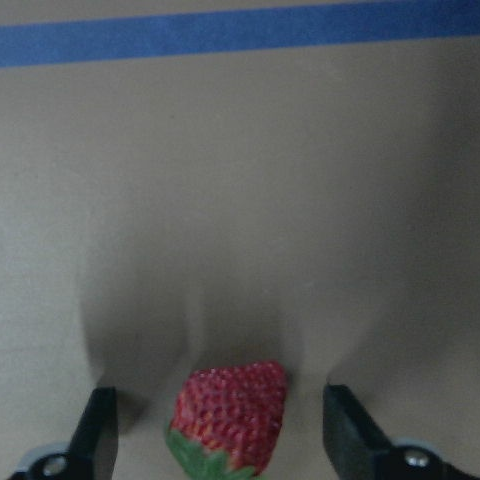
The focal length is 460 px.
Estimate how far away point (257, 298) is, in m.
0.141
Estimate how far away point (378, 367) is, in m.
0.148
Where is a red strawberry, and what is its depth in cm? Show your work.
Pixel: (225, 427)
Opposite edges: (172, 420), (281, 420)
Size in the image = 281 − 172 = 109 px
Real size ≈ 3.0 cm
Distance = focal length × real size / size in the image = 460 × 3.0 / 109 = 12.7 cm
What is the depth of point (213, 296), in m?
0.140
